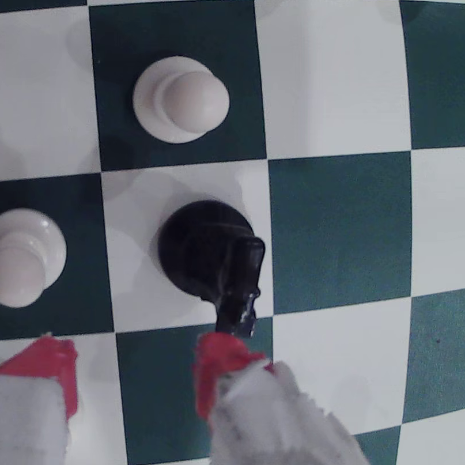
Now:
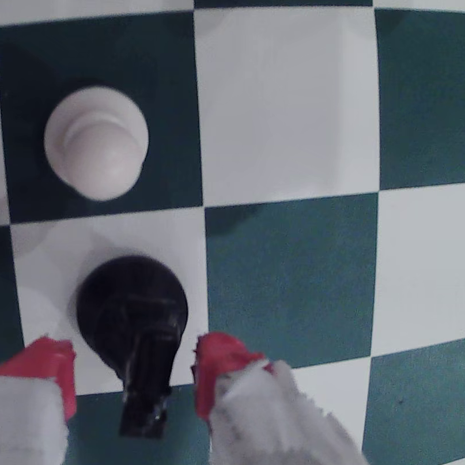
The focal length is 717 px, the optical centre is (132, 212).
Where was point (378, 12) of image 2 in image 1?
[402, 3]
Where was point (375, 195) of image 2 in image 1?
[408, 154]
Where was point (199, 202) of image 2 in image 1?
[263, 155]
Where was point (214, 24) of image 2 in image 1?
[271, 10]
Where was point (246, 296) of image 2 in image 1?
[302, 241]
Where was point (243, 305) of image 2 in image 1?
[299, 249]
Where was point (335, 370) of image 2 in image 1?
[381, 308]
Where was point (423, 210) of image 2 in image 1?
[447, 168]
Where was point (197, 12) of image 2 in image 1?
[257, 0]
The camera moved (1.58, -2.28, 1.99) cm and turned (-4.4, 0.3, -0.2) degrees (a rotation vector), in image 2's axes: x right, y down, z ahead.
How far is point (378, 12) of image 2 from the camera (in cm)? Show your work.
Match in image 1: (402, 3)
Lens distortion: too large to triangulate
Estimated depth ≈ 13.1 cm
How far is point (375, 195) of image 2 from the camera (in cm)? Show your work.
Match in image 1: (408, 154)
Lens distortion: too large to triangulate
Estimated depth ≈ 14.1 cm
